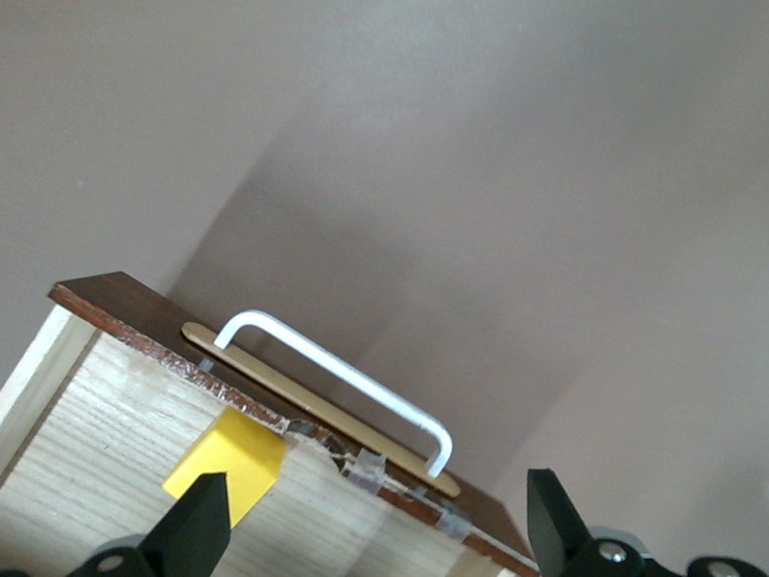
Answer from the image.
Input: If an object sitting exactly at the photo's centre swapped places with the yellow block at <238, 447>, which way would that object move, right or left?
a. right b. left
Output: b
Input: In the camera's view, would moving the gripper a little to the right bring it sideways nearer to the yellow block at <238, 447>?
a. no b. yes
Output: a
